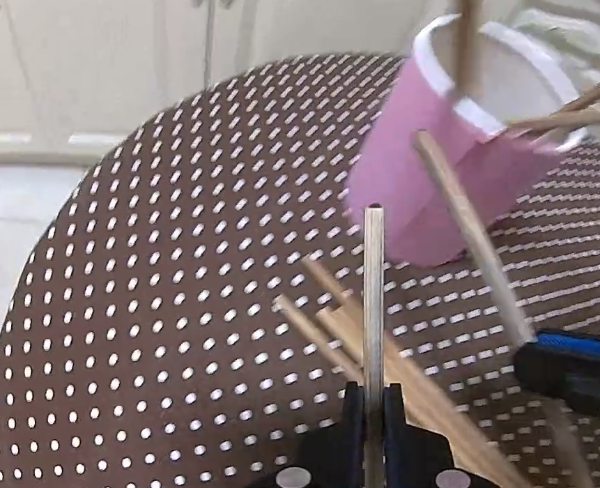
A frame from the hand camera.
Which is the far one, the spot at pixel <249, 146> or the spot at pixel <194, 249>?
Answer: Looks like the spot at pixel <249, 146>.
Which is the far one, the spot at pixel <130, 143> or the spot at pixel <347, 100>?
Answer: Looks like the spot at pixel <347, 100>.
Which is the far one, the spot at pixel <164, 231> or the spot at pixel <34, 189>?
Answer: Looks like the spot at pixel <34, 189>.
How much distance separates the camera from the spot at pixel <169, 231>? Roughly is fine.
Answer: About 213mm.
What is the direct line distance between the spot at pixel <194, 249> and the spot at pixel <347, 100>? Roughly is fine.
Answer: Straight line: 145mm.
